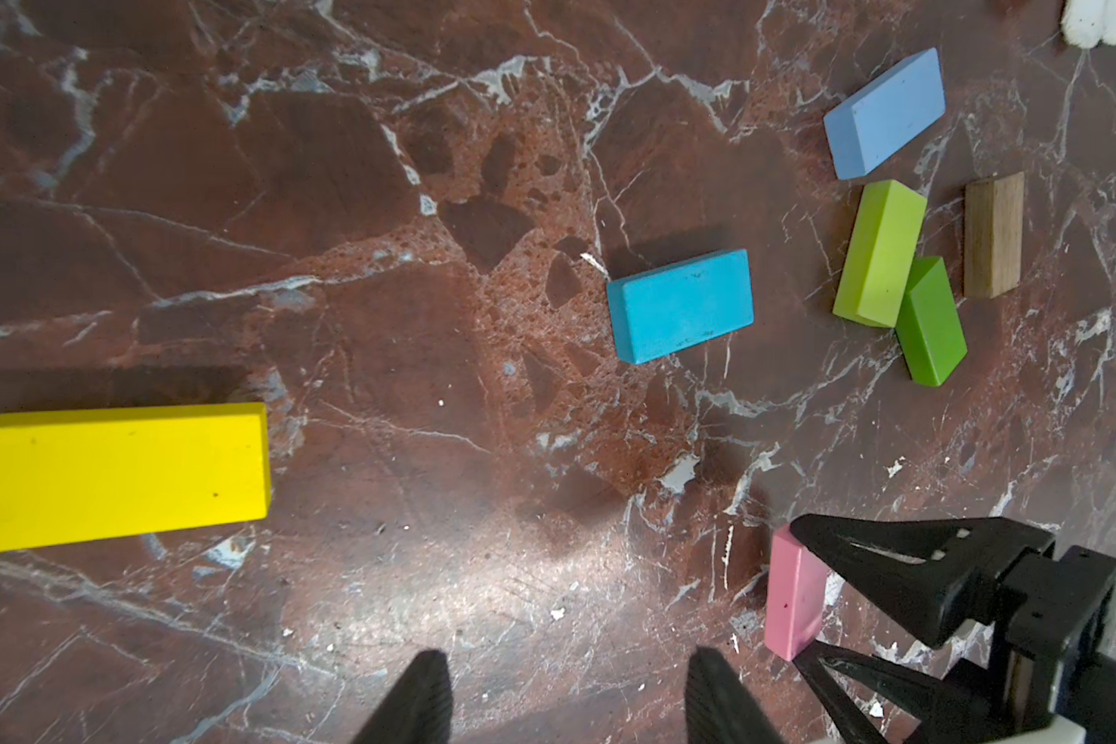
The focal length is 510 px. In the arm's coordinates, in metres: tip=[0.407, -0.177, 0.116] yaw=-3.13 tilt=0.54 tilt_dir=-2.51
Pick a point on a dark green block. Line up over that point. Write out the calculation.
Dark green block: at (932, 338)
Where the gripper would land: (447, 490)
Offset right in the image ≈ 0.254 m
Offset up in the image ≈ 0.045 m
Image right, in the arm's axes = (cos(yaw), sin(yaw)) = (cos(-3.13), sin(-3.13)) = (-1.000, -0.012)
Image up, in the arm's axes = (-sin(yaw), cos(yaw)) = (0.012, -1.000)
Move = offset right · image right + offset up · image up = 0.254 · (-1.000, -0.012) + 0.045 · (0.012, -1.000) = (-0.253, -0.048) m
Target = tip + move = (0.407, -0.177) + (-0.253, -0.048) = (0.154, -0.225) m
Length of the move = √((-0.253)² + (-0.048)²) = 0.258 m
Lined up before moving (within 0.02 m)? 0.258 ≥ 0.02, so no
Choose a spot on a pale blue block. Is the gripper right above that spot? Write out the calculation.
Pale blue block: at (897, 108)
Where the gripper would land: (447, 490)
Offset right in the image ≈ 0.203 m
Offset up in the image ≈ 0.144 m
Image right, in the arm's axes = (cos(yaw), sin(yaw)) = (cos(-3.13), sin(-3.13)) = (-1.000, -0.012)
Image up, in the arm's axes = (-sin(yaw), cos(yaw)) = (0.012, -1.000)
Move = offset right · image right + offset up · image up = 0.203 · (-1.000, -0.012) + 0.144 · (0.012, -1.000) = (-0.201, -0.146) m
Target = tip + move = (0.407, -0.177) + (-0.201, -0.146) = (0.206, -0.323) m
Length of the move = √((-0.201)² + (-0.146)²) = 0.248 m
Lined up (within 0.02 m)? 0.248 ≥ 0.02, so no
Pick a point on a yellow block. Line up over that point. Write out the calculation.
Yellow block: at (100, 473)
Where the gripper would land: (447, 490)
Offset right in the image ≈ -0.092 m
Offset up in the image ≈ 0.024 m
Image right, in the arm's axes = (cos(yaw), sin(yaw)) = (cos(-3.13), sin(-3.13)) = (-1.000, -0.012)
Image up, in the arm's axes = (-sin(yaw), cos(yaw)) = (0.012, -1.000)
Move = offset right · image right + offset up · image up = -0.092 · (-1.000, -0.012) + 0.024 · (0.012, -1.000) = (0.092, -0.023) m
Target = tip + move = (0.407, -0.177) + (0.092, -0.023) = (0.499, -0.200) m
Length of the move = √(0.092² + (-0.023)²) = 0.095 m
Lined up before moving (within 0.02 m)? 0.095 ≥ 0.02, so no
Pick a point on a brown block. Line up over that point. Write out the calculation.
Brown block: at (992, 196)
Where the gripper would land: (447, 490)
Offset right in the image ≈ 0.292 m
Offset up in the image ≈ 0.116 m
Image right, in the arm's axes = (cos(yaw), sin(yaw)) = (cos(-3.13), sin(-3.13)) = (-1.000, -0.012)
Image up, in the arm's axes = (-sin(yaw), cos(yaw)) = (0.012, -1.000)
Move = offset right · image right + offset up · image up = 0.292 · (-1.000, -0.012) + 0.116 · (0.012, -1.000) = (-0.291, -0.120) m
Target = tip + move = (0.407, -0.177) + (-0.291, -0.120) = (0.116, -0.297) m
Length of the move = √((-0.291)² + (-0.120)²) = 0.315 m
Lined up before moving (within 0.02 m)? 0.315 ≥ 0.02, so no
